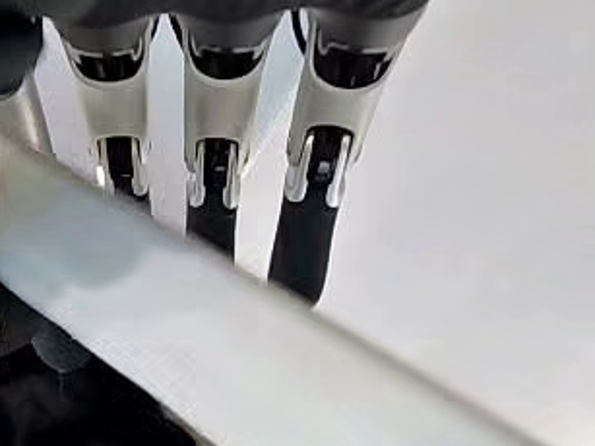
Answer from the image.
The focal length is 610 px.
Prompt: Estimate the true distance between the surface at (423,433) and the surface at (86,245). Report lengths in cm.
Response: 5.9

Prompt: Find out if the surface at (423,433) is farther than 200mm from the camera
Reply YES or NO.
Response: NO.

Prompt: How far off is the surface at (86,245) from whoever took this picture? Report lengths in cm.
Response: 9.6

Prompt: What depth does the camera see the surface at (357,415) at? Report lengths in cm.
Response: 9.2

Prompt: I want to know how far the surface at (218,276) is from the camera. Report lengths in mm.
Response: 95

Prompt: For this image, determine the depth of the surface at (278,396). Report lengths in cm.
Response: 9.5

